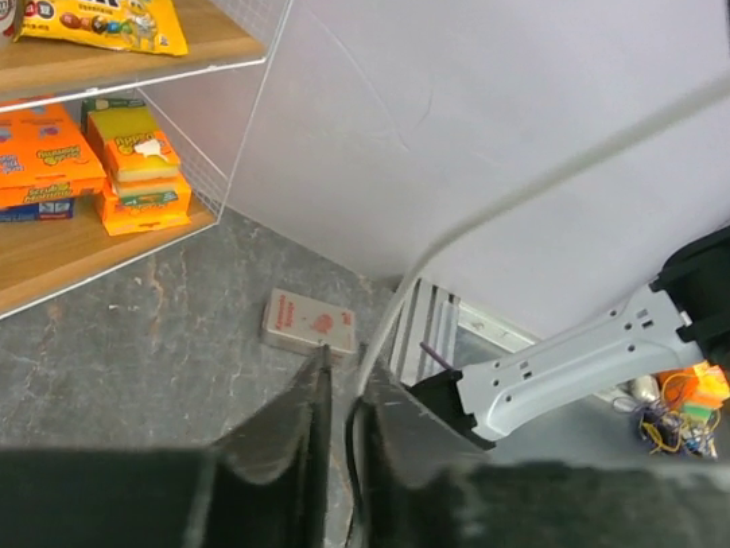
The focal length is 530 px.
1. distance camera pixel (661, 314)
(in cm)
41.5
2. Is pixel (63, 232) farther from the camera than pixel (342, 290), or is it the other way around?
pixel (342, 290)
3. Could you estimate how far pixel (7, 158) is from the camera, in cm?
48.1
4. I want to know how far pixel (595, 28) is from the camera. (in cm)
53.5
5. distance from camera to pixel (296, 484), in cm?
6.9
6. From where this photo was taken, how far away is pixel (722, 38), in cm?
52.4
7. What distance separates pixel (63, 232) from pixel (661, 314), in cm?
60.0
